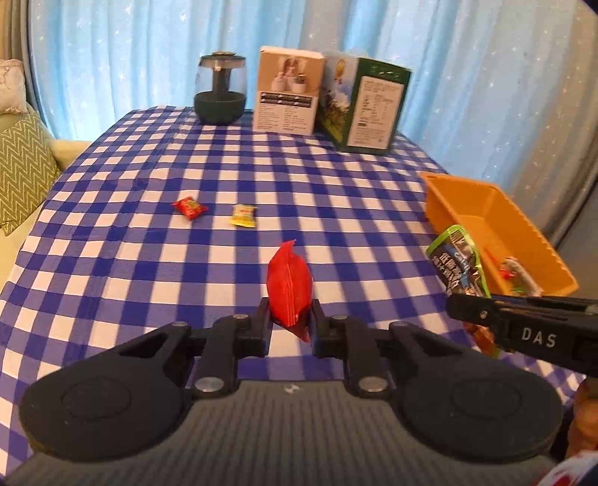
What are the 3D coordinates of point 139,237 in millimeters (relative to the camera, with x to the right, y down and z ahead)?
(-185, 1, 305)

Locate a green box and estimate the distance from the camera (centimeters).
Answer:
[364,104], 49.2 centimeters

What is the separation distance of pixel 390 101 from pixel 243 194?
0.36 m

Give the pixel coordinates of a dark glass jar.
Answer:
(221,89)

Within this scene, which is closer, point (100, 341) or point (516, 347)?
point (516, 347)

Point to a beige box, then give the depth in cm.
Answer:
(290, 95), 53.9 cm

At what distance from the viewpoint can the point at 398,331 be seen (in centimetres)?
8.9

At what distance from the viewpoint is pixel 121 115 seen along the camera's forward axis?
0.88 m

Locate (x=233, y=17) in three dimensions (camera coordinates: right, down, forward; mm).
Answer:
(-174, -661, 638)

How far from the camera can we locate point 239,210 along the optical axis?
0.35 meters

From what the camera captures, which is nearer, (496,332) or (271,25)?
(496,332)

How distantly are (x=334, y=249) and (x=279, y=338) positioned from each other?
139mm

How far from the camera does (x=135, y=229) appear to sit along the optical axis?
1.026 ft

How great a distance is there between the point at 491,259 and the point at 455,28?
75.5 centimetres

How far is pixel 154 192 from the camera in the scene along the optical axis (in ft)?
1.22

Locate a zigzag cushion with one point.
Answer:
(19,168)

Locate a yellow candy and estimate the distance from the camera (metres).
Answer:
(244, 216), 0.347 metres

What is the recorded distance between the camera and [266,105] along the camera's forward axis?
1.810ft

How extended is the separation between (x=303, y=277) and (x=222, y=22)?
34.51 inches

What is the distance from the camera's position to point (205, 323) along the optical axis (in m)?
0.24

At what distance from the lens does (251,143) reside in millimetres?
529

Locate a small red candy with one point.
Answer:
(190,206)

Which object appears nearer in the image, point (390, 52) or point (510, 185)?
point (390, 52)
